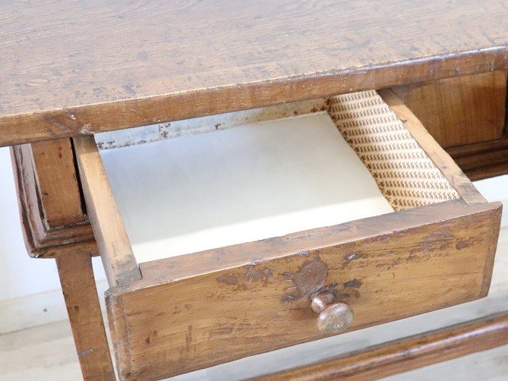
- Can you tell if point (14, 282) is closer to the camera than point (138, 353)?
- no
- How far does the camera sit from the open drawer near (279, 229)? Give it in m. Use a full sentence.
- From where the picture was taken, the open drawer near (279, 229) is about 1.57 m away.
- Depth reading at point (190, 341)? Give it in m. Use a full sentence.
- Point (190, 341) appears at a camera distance of 1.42 m.
- Where along the depth axis is point (56, 189), counting from the camera? Give it in m. Use a full sentence.
- Measured from the camera, point (56, 189) is 1.55 m away.
